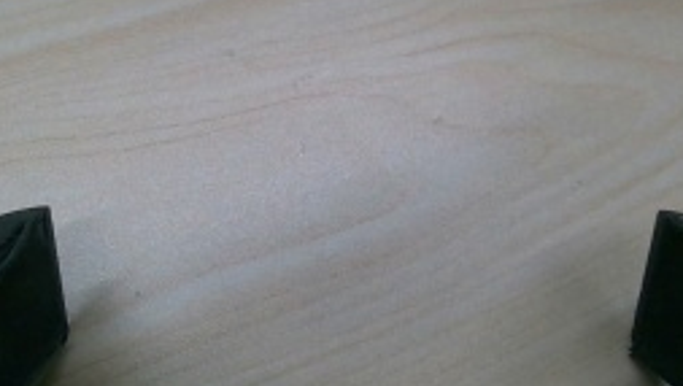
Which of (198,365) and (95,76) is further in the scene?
(95,76)

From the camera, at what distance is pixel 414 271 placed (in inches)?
4.02

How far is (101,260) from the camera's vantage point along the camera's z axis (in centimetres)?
10.0

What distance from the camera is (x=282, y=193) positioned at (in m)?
0.11

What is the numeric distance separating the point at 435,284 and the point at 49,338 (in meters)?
0.06

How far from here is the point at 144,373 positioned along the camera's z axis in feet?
0.30

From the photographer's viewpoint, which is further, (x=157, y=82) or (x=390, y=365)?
(x=157, y=82)

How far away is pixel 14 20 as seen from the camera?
0.402 ft

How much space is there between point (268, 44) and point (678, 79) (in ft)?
0.28

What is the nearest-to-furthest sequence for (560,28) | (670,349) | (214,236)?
(670,349) < (214,236) < (560,28)

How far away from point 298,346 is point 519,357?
0.118ft

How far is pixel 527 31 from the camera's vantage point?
129mm

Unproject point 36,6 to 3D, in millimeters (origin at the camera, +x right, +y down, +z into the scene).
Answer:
(-67, -41, 125)

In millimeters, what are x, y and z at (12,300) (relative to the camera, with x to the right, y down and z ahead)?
(-41, 13, 69)

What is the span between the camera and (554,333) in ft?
0.32

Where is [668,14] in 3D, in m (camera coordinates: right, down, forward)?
(0.071, -0.039, 0.133)

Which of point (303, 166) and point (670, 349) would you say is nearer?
point (670, 349)

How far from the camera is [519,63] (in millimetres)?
125

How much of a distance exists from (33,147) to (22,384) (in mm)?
54

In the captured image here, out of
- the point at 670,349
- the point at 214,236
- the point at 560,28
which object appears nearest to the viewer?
the point at 670,349

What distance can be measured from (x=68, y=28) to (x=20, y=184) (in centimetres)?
3.8

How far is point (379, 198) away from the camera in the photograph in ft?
0.35
